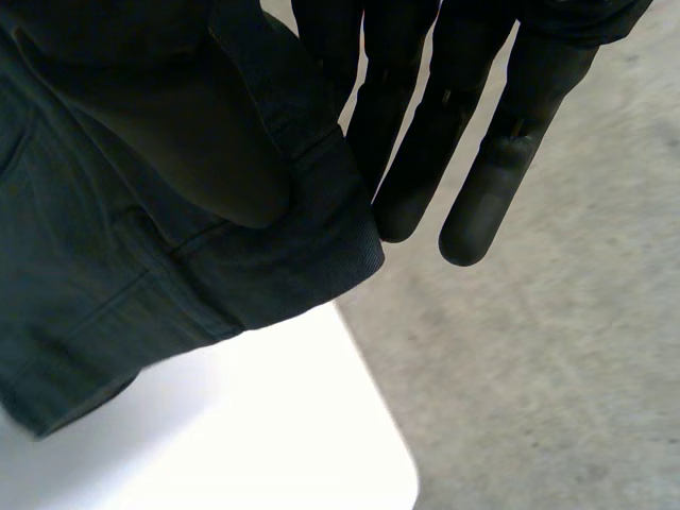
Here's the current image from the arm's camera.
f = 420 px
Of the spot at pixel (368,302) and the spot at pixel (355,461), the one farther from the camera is the spot at pixel (368,302).
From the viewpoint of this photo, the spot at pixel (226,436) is 449 millimetres away.
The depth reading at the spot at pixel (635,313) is 587 millimetres.
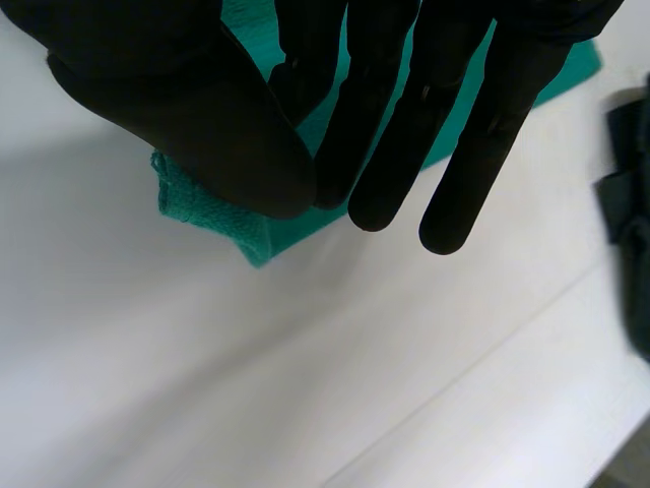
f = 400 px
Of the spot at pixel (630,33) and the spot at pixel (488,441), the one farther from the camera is the spot at pixel (630,33).
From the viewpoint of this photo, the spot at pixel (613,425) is 294 millimetres away.
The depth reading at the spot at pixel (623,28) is 326 millimetres.
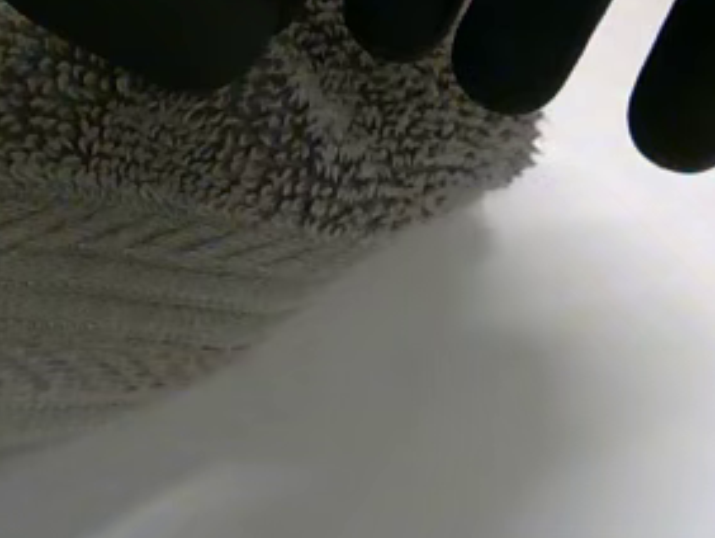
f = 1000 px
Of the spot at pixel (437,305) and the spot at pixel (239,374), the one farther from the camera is the spot at pixel (437,305).
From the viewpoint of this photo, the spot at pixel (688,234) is 247 millimetres away.
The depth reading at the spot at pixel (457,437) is 160 millimetres.
